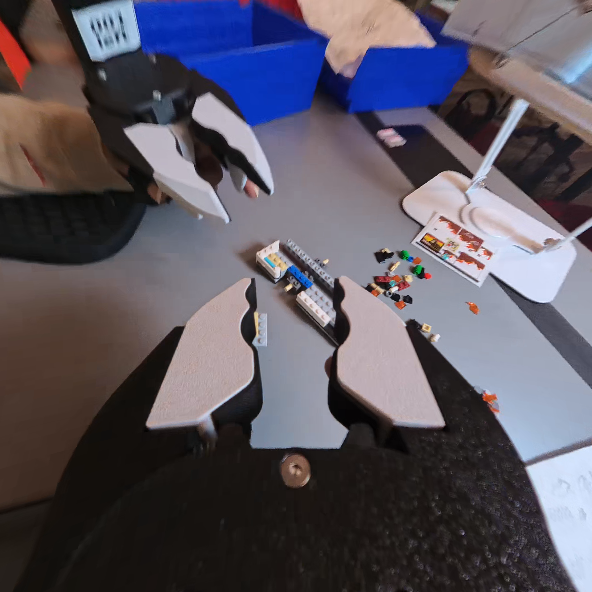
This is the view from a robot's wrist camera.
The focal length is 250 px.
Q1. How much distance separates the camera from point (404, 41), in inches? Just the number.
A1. 18.6

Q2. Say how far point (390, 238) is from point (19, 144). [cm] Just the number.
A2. 40.5

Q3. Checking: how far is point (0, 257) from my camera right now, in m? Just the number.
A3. 0.250

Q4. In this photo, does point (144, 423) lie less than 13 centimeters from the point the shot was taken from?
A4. yep

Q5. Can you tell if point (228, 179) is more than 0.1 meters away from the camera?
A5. yep

